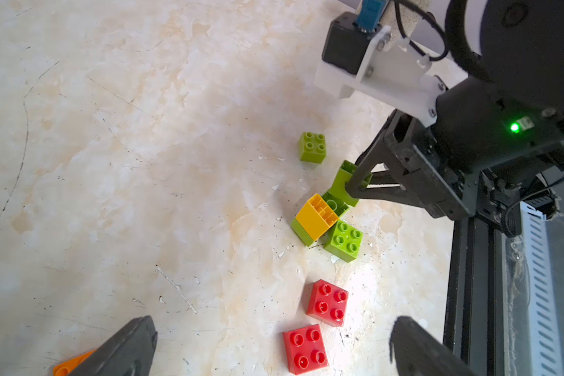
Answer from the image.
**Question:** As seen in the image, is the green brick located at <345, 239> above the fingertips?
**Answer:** Yes.

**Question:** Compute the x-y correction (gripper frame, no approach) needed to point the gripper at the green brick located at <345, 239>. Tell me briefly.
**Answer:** Shift 86 mm right and 88 mm down.

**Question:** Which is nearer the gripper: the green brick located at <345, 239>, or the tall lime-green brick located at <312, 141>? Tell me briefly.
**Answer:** The green brick.

